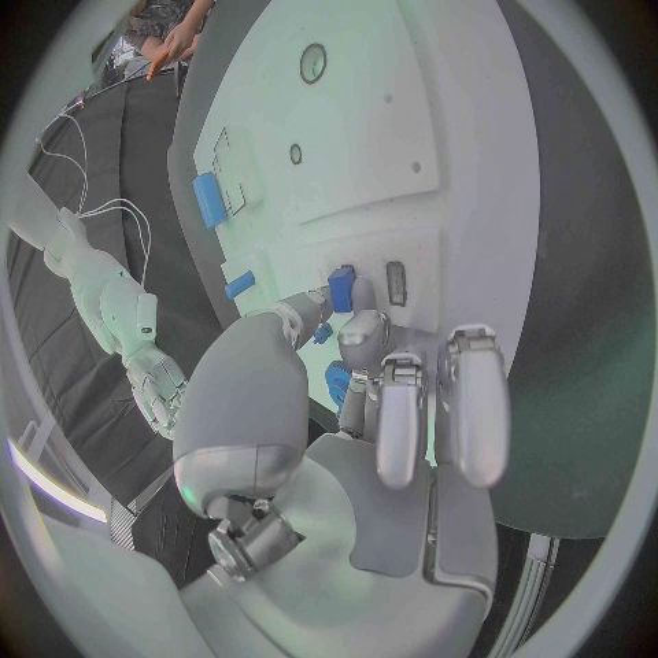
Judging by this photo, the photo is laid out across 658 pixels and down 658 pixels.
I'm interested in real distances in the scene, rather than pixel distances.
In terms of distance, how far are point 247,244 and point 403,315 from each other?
8.11 inches

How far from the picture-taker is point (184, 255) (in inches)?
31.10

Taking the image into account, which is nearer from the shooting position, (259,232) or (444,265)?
(444,265)

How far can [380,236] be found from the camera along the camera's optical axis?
0.10 m

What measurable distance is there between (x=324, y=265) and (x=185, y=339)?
1.18 metres

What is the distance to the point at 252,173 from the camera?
0.14 m

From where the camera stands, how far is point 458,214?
7.3cm

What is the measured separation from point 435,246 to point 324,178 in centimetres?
7.5

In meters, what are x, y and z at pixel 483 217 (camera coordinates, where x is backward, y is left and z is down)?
(-0.066, -0.073, -0.044)

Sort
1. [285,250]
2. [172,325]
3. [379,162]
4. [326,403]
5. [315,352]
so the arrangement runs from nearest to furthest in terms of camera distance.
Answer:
[379,162] < [285,250] < [315,352] < [326,403] < [172,325]

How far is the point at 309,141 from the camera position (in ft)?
0.32

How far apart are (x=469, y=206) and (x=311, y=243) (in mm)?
116

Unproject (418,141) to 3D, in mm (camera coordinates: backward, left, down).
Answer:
(-64, -40, -70)

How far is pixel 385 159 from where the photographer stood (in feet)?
0.25

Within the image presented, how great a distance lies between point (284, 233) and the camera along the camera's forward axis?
0.16m

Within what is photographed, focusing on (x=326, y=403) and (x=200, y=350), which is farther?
(x=200, y=350)

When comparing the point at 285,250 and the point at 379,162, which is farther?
the point at 285,250

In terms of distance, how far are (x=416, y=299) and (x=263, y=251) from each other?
0.17 metres

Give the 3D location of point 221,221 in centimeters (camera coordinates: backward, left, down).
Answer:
(-21.1, 15.2, -12.0)

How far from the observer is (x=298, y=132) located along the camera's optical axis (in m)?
0.10

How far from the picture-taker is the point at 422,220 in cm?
8.7

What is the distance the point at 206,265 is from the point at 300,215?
0.44 meters

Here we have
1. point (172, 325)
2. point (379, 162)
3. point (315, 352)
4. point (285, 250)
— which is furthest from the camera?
point (172, 325)
